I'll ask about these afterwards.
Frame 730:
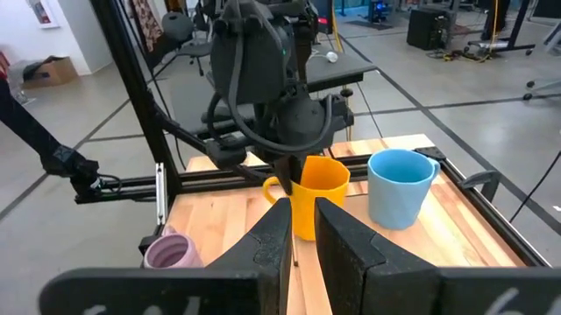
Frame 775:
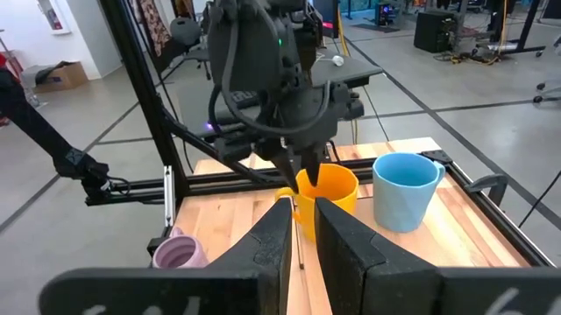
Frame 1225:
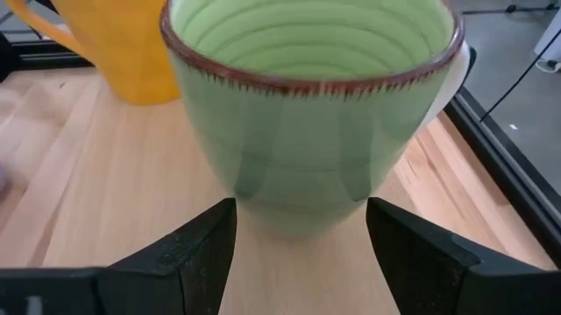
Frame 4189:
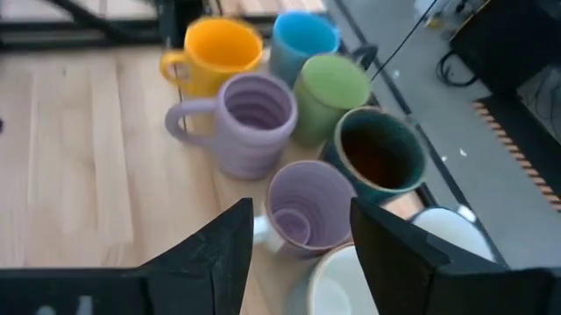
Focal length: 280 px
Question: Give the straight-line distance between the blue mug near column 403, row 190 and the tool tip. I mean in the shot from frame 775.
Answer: 12.3 in.

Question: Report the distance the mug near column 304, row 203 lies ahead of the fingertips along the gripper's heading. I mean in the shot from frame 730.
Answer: 9.6 in.

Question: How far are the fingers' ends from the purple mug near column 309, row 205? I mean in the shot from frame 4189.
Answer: 7.5 in.

